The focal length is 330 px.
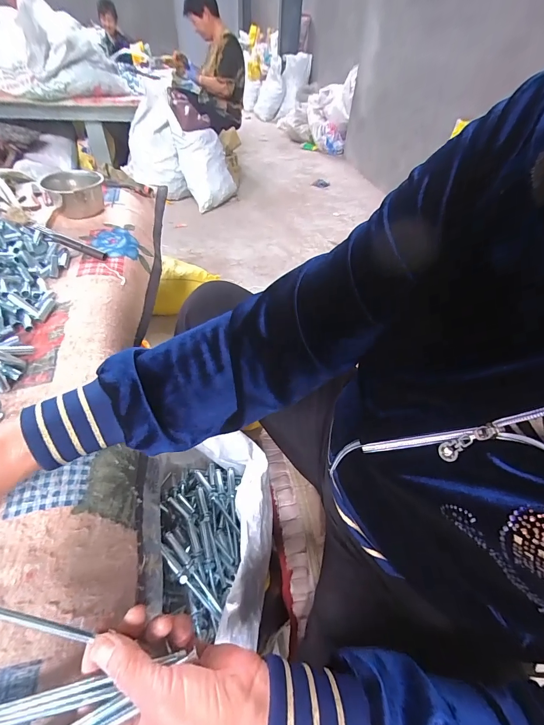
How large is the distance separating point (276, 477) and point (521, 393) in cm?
40.3

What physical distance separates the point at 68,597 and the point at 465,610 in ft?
1.053

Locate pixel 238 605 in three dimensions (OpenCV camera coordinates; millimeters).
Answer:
(-33, 238, 319)

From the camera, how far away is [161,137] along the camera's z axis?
1905mm

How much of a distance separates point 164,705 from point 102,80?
2.729 meters

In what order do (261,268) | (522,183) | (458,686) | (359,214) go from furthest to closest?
(359,214) > (261,268) > (458,686) > (522,183)

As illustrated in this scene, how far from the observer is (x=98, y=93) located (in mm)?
1910

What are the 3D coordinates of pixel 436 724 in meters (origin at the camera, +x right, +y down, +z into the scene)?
(0.098, 0.216, 0.194)

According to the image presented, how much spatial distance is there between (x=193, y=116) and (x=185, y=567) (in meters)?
2.265

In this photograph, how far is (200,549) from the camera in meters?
0.449

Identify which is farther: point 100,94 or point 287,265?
point 100,94

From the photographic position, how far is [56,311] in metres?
0.479

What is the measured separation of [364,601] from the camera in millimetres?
320

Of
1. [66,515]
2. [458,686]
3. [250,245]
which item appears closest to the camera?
[458,686]

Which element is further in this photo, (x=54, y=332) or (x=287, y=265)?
(x=287, y=265)

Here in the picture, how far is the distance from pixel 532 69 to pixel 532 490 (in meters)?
2.222

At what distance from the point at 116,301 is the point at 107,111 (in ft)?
6.816

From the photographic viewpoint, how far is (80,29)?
1.897 metres

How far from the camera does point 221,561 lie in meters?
0.448

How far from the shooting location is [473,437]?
0.208 meters

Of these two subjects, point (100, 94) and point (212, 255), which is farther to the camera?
point (100, 94)

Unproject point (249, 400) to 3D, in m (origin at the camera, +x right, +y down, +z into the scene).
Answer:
(-0.022, 0.037, 0.322)

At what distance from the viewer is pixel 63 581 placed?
0.256 metres
